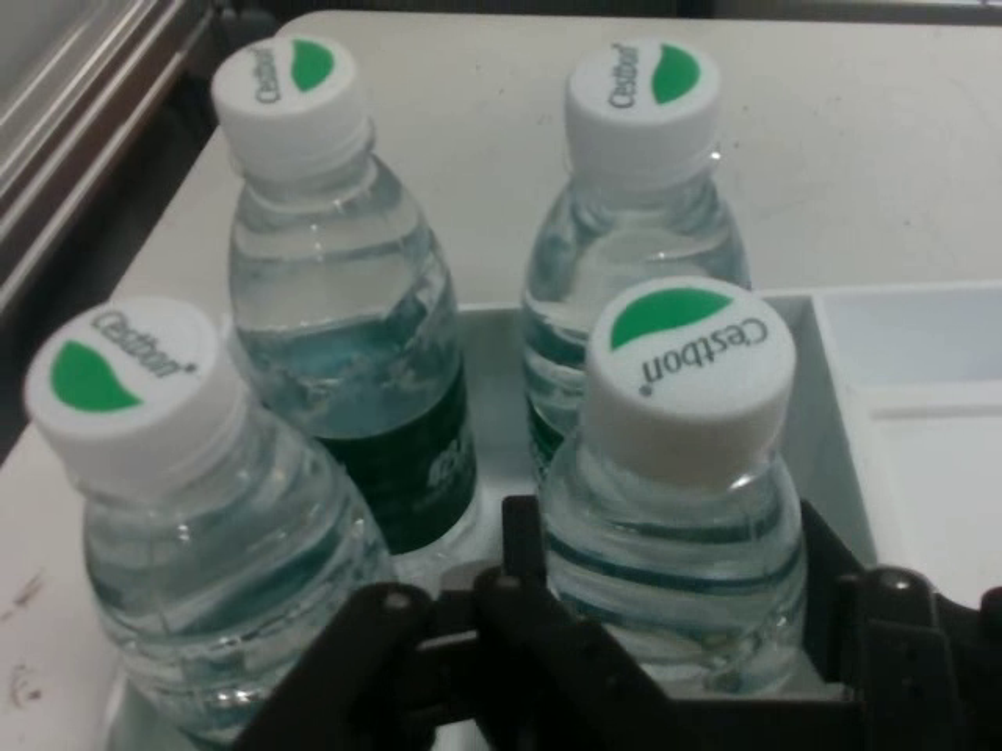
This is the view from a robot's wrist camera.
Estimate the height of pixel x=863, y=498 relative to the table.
around 8.0cm
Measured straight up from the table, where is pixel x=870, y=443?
around 7.9cm
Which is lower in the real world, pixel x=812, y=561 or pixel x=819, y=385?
pixel x=819, y=385
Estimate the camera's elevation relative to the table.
around 30.3cm
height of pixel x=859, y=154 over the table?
around 0.0cm
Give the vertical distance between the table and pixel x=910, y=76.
around 0.0cm
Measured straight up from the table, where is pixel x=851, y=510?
around 7.0cm
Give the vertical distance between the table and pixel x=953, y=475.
around 7.7cm
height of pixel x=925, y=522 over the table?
around 7.7cm
